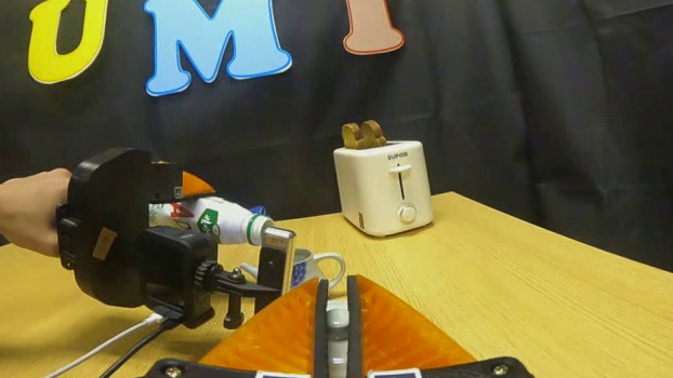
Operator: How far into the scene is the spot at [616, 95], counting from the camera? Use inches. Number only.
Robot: 18
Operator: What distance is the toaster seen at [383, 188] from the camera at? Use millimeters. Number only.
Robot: 555
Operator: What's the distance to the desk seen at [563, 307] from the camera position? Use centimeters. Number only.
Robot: 25
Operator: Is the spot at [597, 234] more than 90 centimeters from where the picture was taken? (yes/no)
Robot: no
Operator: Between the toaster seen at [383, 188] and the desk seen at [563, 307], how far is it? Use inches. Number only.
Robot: 14
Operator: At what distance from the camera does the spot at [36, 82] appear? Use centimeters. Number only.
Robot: 63
